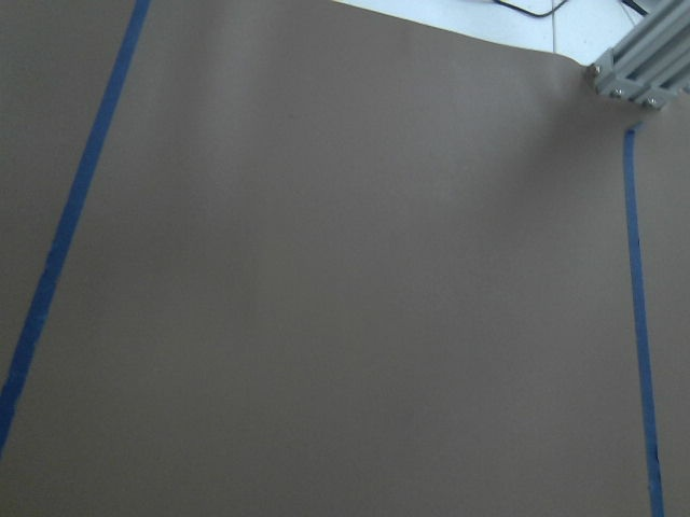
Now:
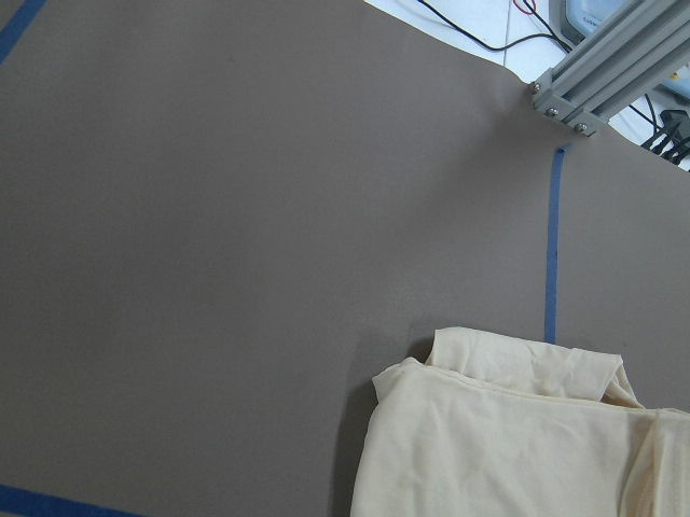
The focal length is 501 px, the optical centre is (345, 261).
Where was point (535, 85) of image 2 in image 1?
[595, 68]
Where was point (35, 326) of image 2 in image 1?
[176, 413]
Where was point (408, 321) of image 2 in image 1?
[499, 345]
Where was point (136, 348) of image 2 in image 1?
[262, 417]
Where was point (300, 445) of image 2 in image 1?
[418, 481]
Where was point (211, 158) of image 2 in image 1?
[292, 223]
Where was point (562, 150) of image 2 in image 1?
[632, 130]
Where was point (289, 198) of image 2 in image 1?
[369, 246]
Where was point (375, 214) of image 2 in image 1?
[452, 244]
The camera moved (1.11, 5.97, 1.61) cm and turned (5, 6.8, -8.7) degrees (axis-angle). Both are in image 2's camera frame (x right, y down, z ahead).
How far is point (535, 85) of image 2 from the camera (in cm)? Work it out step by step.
In image 1: (595, 68)
Lens distortion: small
With the camera's turn undone = (595, 68) rotated by (-5, -6.8, 8.7) degrees = (540, 157)
Shift in y = 157 - 85 = 72 px
Pixels from centre = 157 - 261 = -104 px
Depth = (focal length * move down - pixels from centre * move ahead) / shift = (501 * 5.97 - (-104) * 1.61) / 72 = (2990.97 - (-167.44)) / 72 = 3158.41 / 72 = 43.9 cm
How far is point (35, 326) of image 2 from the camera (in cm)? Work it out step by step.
In image 1: (176, 413)
Lens distortion: small
With the camera's turn undone = (176, 413) rotated by (-5, -6.8, 8.7) degrees = (74, 437)
Shift in y = 437 - 326 = 111 px
Pixels from centre = 437 - 261 = 176 px
Depth = (focal length * move down - pixels from centre * move ahead) / shift = (501 * 5.97 - 176 * 1.61) / 111 = (2990.97 - 283.36) / 111 = 2707.61 / 111 = 24.4 cm
